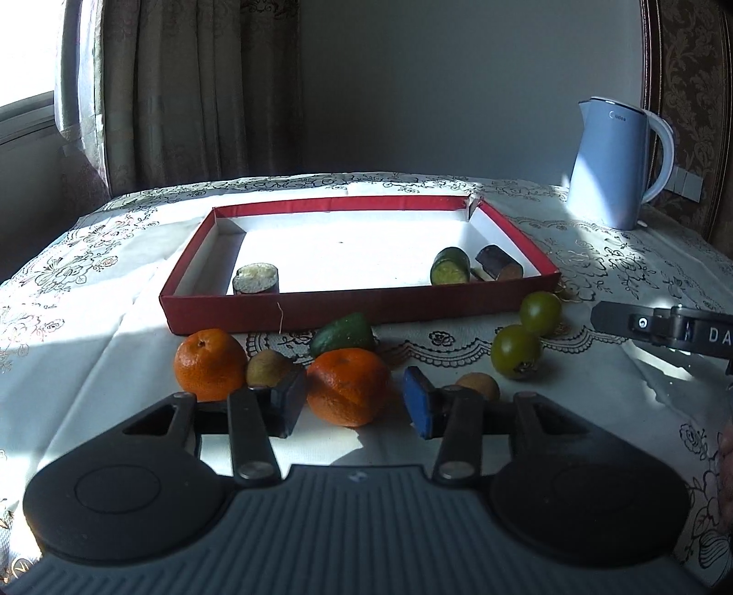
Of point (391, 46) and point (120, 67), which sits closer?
point (120, 67)

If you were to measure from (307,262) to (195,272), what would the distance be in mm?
106

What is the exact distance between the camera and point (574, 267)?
1.102 ft

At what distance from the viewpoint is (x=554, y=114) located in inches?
39.66

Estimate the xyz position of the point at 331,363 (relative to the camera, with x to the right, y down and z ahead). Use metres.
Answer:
(-0.013, 0.036, 0.167)

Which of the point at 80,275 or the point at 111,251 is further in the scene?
the point at 111,251

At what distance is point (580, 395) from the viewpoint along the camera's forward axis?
184 mm

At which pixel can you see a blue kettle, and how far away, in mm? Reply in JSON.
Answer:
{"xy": [614, 165], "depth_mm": 443}

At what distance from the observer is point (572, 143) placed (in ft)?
3.394

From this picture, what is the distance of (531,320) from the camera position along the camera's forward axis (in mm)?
229

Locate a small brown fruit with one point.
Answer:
[479,387]

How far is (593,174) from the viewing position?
479mm

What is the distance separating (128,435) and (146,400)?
13.8cm

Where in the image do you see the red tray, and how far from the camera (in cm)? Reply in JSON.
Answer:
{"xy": [358, 305], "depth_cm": 23.1}

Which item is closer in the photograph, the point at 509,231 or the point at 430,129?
the point at 509,231

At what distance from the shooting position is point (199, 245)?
30.4 centimetres

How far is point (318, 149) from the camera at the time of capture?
50.31 inches

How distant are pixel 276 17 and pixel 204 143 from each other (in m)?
0.650

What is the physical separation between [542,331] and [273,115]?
3.885 feet

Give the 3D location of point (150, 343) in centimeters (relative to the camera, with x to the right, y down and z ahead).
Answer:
(-15.4, 3.9, 22.0)
